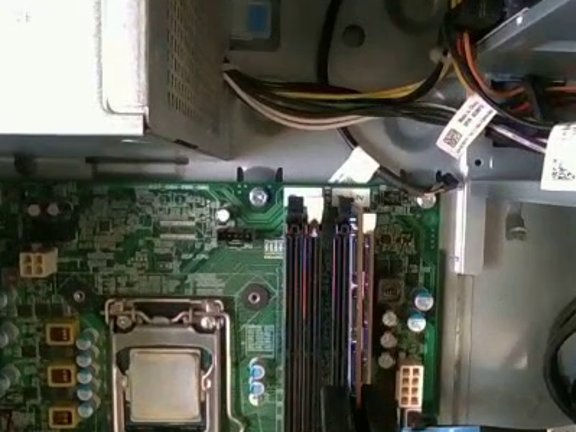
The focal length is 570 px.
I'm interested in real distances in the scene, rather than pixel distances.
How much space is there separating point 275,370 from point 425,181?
0.107m

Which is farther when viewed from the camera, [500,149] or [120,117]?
[500,149]

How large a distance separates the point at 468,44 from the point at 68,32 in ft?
0.469

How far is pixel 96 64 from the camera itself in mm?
100

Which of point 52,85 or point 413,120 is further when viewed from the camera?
point 413,120

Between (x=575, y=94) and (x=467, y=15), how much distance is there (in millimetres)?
90

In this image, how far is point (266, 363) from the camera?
9.80 inches

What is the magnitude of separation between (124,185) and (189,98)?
0.351ft

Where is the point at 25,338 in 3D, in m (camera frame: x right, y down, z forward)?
(-0.113, 0.053, 0.247)

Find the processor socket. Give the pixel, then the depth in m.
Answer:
(168, 385), 0.244 m

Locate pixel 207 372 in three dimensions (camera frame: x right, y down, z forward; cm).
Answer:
(-3.4, 6.7, 24.4)

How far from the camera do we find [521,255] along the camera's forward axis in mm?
263

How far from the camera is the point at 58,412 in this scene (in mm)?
244

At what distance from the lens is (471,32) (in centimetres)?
19.4

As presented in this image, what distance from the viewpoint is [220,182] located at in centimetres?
24.4

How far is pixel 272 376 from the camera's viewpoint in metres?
0.249

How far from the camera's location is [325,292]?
241 millimetres

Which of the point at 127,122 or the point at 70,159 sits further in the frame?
the point at 70,159

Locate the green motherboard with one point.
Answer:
[139, 255]
